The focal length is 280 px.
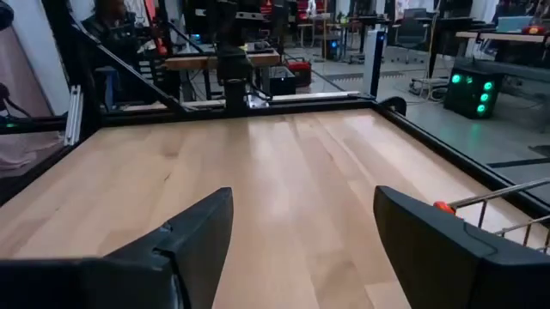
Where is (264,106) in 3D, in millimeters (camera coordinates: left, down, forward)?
(24, -134, 759)

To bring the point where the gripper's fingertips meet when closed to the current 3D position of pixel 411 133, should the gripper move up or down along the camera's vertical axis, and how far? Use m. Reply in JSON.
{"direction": "up", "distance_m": 0.064}

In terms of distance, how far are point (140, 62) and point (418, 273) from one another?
2299 millimetres

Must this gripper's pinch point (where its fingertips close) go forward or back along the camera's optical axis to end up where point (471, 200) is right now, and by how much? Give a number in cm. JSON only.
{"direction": "forward", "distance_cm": 7.3}

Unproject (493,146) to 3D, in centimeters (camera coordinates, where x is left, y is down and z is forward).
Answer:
(-214.1, -8.5, 267.6)

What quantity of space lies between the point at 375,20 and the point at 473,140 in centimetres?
286.7

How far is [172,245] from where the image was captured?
0.206 ft

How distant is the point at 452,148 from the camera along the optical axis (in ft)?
1.620

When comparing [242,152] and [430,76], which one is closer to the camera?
[242,152]

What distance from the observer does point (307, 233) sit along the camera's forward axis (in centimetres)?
33.2

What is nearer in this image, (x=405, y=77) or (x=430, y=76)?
(x=430, y=76)

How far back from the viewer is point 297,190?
413mm

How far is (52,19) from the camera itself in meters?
0.586

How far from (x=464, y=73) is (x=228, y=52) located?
3.736 m

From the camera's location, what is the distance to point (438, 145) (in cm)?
51.0

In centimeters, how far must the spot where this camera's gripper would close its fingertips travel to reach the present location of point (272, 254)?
21.5

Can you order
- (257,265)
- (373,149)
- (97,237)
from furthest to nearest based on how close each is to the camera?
(373,149) > (97,237) > (257,265)

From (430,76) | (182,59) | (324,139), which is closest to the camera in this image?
(324,139)

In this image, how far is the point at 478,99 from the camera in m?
3.249

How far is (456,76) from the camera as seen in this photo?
3466 millimetres

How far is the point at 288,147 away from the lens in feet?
1.822

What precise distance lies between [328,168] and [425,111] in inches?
150.99

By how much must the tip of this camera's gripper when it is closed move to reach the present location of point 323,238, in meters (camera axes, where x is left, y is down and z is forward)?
(-0.048, 0.078, 0.214)

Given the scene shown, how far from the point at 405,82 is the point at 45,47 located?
5095 mm

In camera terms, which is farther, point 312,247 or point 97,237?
point 97,237

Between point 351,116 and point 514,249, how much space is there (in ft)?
2.253

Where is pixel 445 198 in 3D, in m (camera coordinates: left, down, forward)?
(-0.237, 0.060, 0.380)
